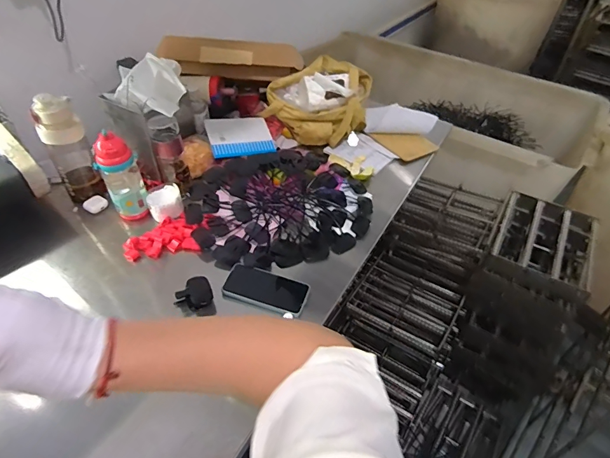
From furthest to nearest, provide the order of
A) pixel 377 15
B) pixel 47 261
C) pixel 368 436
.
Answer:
pixel 377 15, pixel 47 261, pixel 368 436

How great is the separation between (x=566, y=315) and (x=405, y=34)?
7.120 feet

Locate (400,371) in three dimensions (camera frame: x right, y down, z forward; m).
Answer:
(0.312, 0.466, 1.303)

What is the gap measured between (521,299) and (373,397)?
0.962 metres

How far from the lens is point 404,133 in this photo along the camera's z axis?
45.27 inches

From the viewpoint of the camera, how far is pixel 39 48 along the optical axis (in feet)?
3.090

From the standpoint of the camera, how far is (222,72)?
110.8 centimetres

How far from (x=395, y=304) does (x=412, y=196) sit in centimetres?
35.4

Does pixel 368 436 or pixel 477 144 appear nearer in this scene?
pixel 368 436

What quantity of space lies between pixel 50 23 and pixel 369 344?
1232mm

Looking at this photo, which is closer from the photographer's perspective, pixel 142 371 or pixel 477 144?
pixel 142 371

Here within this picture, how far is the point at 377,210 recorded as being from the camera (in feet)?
3.137

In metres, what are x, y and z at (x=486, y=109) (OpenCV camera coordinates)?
(0.812, -0.533, 1.787)

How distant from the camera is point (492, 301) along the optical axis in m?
1.167

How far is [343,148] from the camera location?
1116mm

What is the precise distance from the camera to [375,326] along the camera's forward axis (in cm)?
124.5

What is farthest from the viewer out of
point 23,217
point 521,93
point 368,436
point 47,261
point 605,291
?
point 521,93

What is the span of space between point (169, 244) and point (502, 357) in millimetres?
1065

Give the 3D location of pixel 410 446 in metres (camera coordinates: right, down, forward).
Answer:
(0.318, 0.657, 1.208)

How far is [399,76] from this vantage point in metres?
2.034

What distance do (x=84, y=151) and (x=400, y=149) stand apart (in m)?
0.840

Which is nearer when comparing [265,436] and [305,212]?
[265,436]

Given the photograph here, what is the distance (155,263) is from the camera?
1025 millimetres
